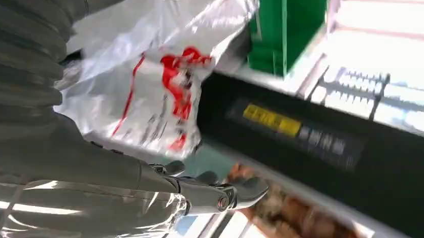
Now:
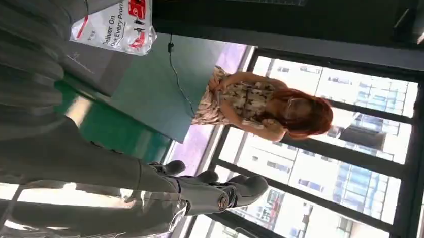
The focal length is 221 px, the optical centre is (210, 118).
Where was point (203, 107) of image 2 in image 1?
hidden
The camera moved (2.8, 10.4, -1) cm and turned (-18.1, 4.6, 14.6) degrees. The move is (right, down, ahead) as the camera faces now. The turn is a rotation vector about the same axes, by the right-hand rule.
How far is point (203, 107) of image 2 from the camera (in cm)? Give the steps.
Match in image 1: hidden, so can't triangulate
Depth ~ 115.2 cm
